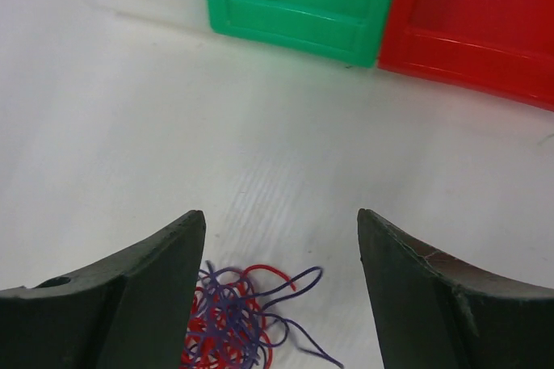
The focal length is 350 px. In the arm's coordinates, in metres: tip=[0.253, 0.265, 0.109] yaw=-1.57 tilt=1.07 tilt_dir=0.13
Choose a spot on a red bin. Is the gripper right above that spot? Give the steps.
Red bin: at (484, 45)
Spot straight below the gripper: (311, 223)
Gap right in the picture ≈ 0.105 m
Gap up in the picture ≈ 0.095 m
Picture right, in the arm's axes = (cos(yaw), sin(yaw)) = (cos(-1.57), sin(-1.57)) = (0.001, -1.000)
Picture up, in the arm's axes = (-sin(yaw), cos(yaw)) = (1.000, 0.001)
Move = gap right * picture right + gap up * picture up = 0.105 * (0.001, -1.000) + 0.095 * (1.000, 0.001) = (0.095, -0.105) m
New position = tip + move = (0.253, 0.265) + (0.095, -0.105) = (0.348, 0.160) m
Length of the move = sqrt(0.095^2 + (-0.105)^2) = 0.142 m
Lined up (within 0.02 m)? 0.142 >= 0.02, so no
